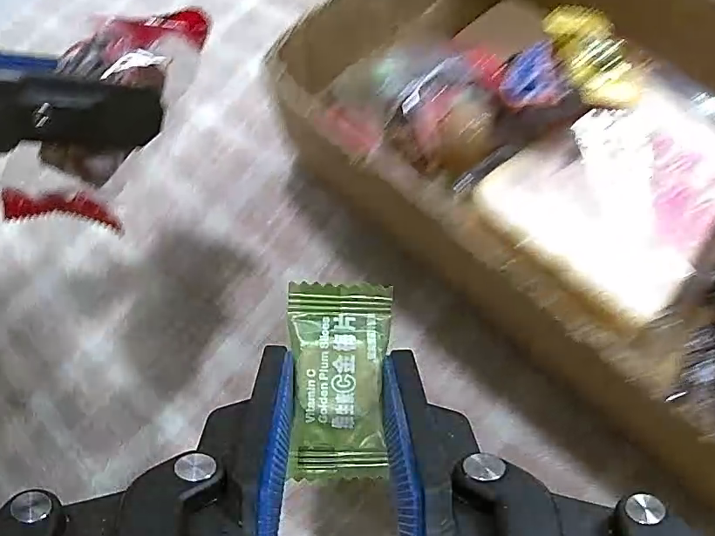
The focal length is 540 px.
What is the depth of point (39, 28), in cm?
35.2
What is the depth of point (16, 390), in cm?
21.2
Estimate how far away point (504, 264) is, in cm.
14.2
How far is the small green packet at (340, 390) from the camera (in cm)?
12.9
